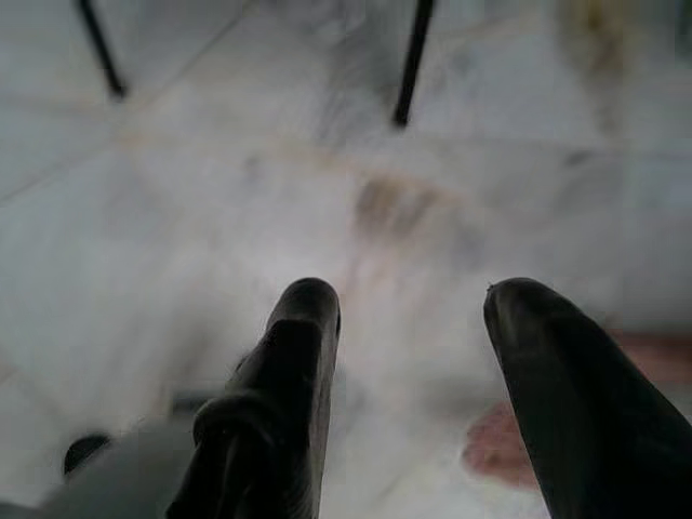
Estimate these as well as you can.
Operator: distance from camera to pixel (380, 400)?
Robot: 620 mm
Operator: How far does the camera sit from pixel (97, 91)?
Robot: 623 mm
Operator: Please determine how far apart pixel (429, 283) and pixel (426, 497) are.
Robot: 305 mm
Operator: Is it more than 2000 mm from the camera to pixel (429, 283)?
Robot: no
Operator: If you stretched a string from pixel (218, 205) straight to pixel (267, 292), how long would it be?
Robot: 142 mm
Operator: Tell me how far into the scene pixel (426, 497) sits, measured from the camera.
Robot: 616 mm
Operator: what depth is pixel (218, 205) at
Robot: 621 mm
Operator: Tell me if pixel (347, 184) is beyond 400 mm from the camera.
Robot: yes
